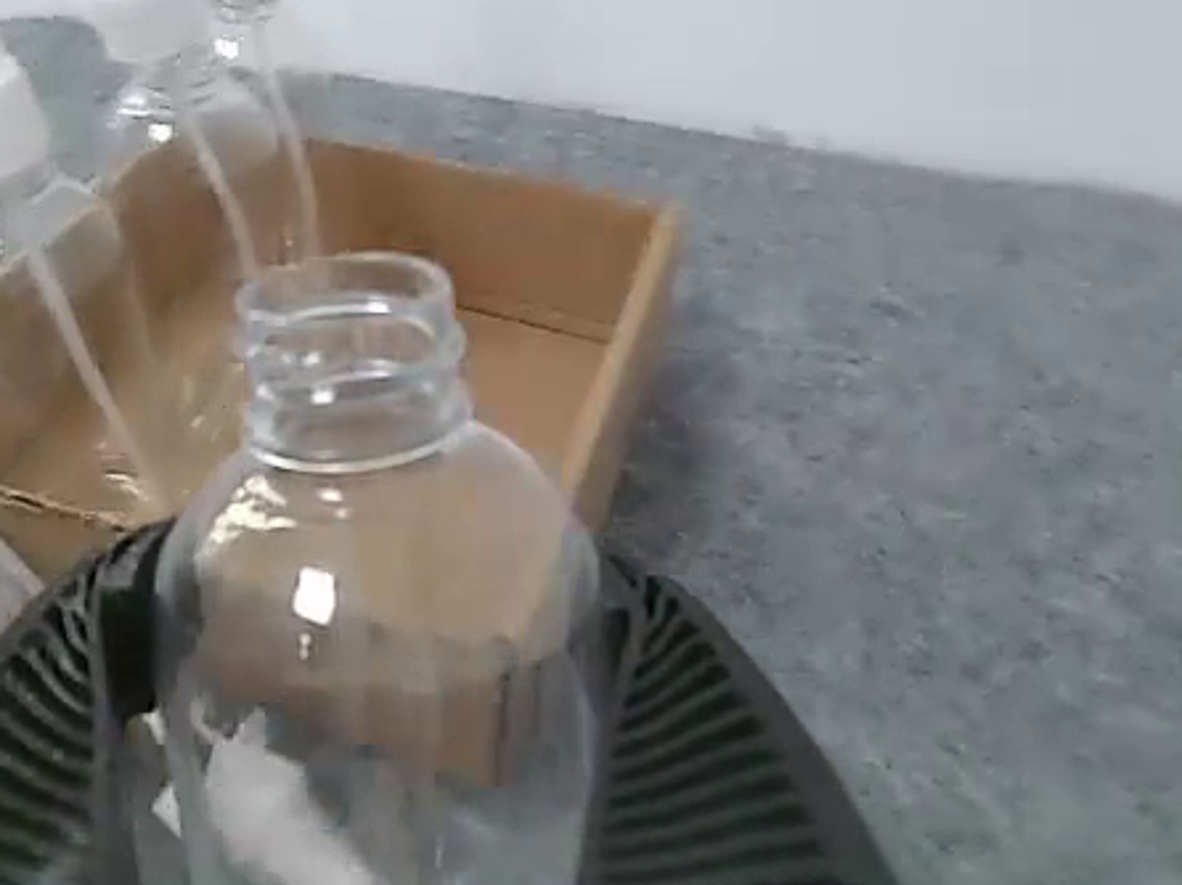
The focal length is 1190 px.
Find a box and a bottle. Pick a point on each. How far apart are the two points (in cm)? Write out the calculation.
Box: pixel (560, 268), depth ~ 34.9 cm
Bottle: pixel (382, 658), depth ~ 10.6 cm
Gap across the image ~ 6.4 cm
Depth gap = 34.9 - 10.6 = 24.3 cm
Straight-line distance = sqrt(gap across the image**2 + depth gap**2) = sqrt(6.4**2 + 24.3**2) = 25.1 cm
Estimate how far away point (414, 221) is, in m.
0.36
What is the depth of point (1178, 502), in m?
0.31
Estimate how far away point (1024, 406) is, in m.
0.34
